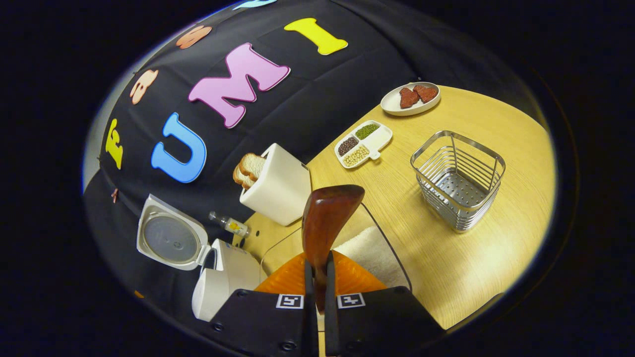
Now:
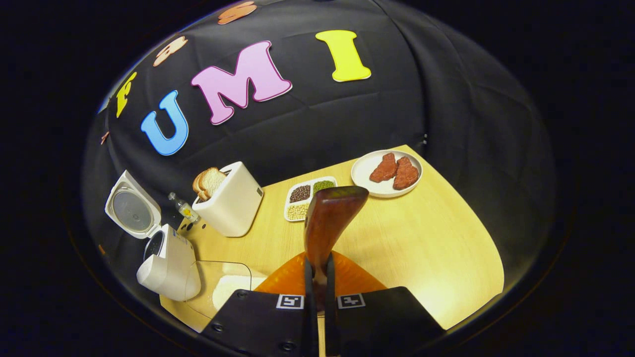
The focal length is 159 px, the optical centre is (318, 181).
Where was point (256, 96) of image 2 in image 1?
[261, 87]
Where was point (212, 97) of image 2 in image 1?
[217, 104]
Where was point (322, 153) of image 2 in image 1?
[345, 118]
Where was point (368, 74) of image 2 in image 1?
[345, 43]
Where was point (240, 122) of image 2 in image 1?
[255, 116]
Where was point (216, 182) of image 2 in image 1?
[258, 165]
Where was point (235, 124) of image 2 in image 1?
[251, 120]
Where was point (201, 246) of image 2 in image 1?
[263, 253]
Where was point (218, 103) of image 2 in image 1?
[225, 106]
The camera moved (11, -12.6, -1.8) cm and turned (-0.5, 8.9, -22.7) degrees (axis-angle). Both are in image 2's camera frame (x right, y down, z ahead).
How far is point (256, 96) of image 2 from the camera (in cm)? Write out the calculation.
Match in image 1: (261, 87)
Lens distortion: too large to triangulate
Depth ≈ 46.3 cm
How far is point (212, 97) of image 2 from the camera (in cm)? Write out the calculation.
Match in image 1: (217, 104)
Lens distortion: too large to triangulate
Depth ≈ 42.7 cm
